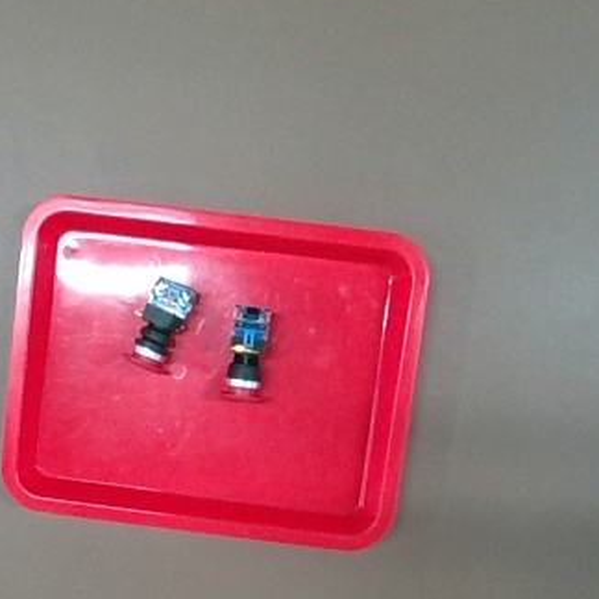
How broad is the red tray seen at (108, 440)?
334 mm
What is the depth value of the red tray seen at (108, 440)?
627 mm
